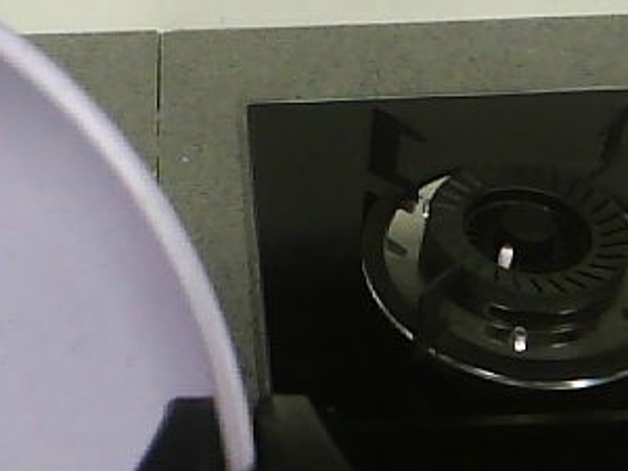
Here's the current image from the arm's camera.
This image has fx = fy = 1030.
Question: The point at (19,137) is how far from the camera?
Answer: It's about 14.4 centimetres away.

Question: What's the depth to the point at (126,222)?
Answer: About 14.3 centimetres.

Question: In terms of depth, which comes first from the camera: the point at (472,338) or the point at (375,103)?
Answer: Going with the point at (472,338).

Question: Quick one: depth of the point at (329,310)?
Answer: Estimated at 55.9 centimetres.

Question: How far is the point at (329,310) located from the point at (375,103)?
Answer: Best guess: 19.0 centimetres.

